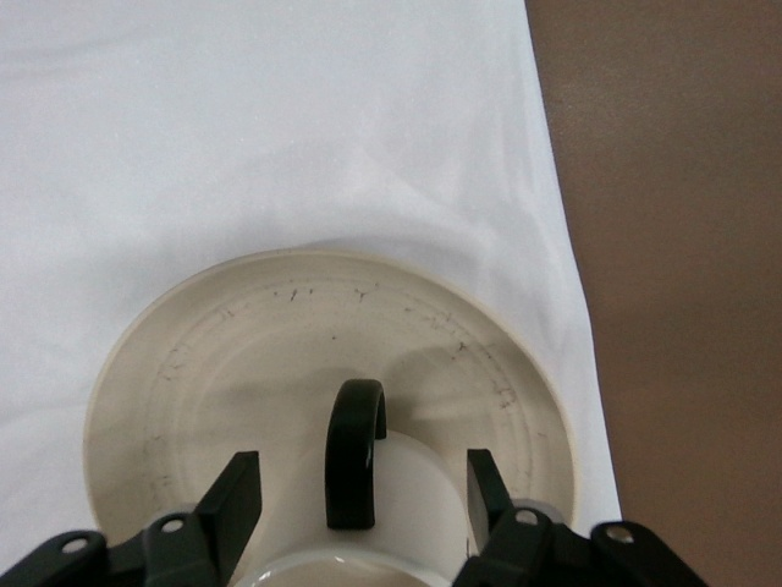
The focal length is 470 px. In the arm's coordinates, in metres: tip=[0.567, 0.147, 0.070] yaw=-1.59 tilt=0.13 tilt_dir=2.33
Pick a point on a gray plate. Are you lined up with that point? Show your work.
Gray plate: pixel (244, 341)
Spot straight below the gripper: (362, 467)
Gap right in the image ≈ -0.065 m
Gap up in the image ≈ 0.026 m
Image right, in the arm's axes = (cos(yaw), sin(yaw)) = (cos(-1.59), sin(-1.59)) = (-0.019, -1.000)
Image up, in the arm's axes = (-sin(yaw), cos(yaw)) = (1.000, -0.019)
Move = gap right × image right + gap up × image up = -0.065 × (-0.019, -1.000) + 0.026 × (1.000, -0.019) = (0.027, 0.065) m
New position = tip + move = (0.567, 0.147) + (0.027, 0.065) = (0.594, 0.212) m
Length of the move = √(0.027² + 0.065²) = 0.070 m
Lined up (within 0.02 m)? 0.070 ≥ 0.02, so no
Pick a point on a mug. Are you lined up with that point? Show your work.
Mug: pixel (414, 491)
Spot straight below the gripper: (362, 467)
Gap right in the image ≈ 0.017 m
Gap up in the image ≈ -0.020 m
Image right, in the arm's axes = (cos(yaw), sin(yaw)) = (cos(-1.59), sin(-1.59)) = (-0.019, -1.000)
Image up, in the arm's axes = (-sin(yaw), cos(yaw)) = (1.000, -0.019)
Move = gap right × image right + gap up × image up = 0.017 × (-0.019, -1.000) + (-0.020) × (1.000, -0.019) = (-0.020, -0.017) m
New position = tip + move = (0.567, 0.147) + (-0.020, -0.017) = (0.547, 0.130) m
Length of the move = √((-0.020)² + (-0.017)²) = 0.026 m
Lined up (within 0.02 m)? 0.026 ≥ 0.02, so no
